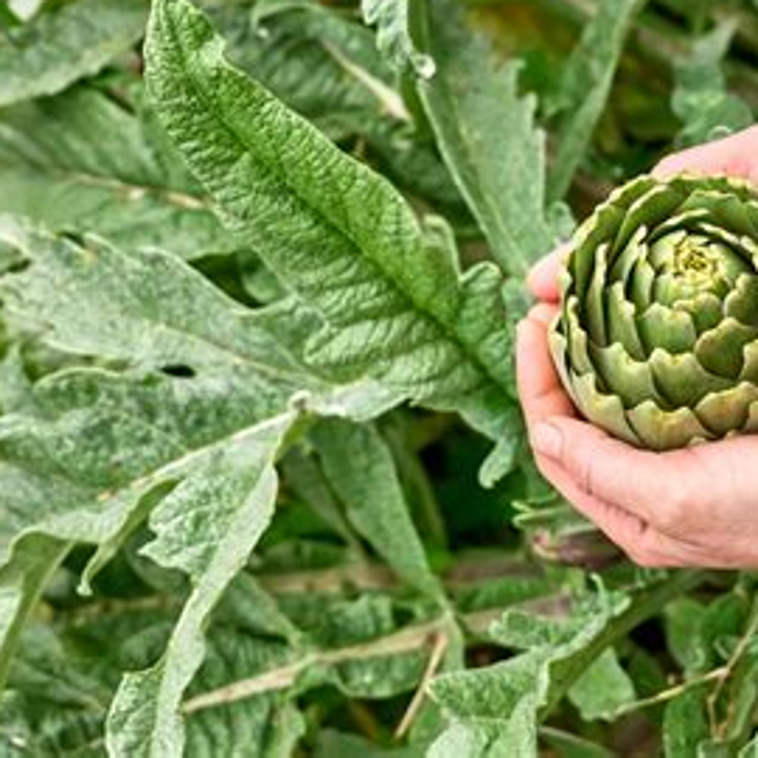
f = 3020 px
(1) How long is the serrated green leaf seen at (332, 234) from one end to the other?
(a) 0.135 meters
(b) 0.200 meters
(c) 0.091 meters
Solution: b
(2) narrower than 0.021 meters, the serrated green leaf seen at (332, 234)?
(a) Yes
(b) No
Solution: b
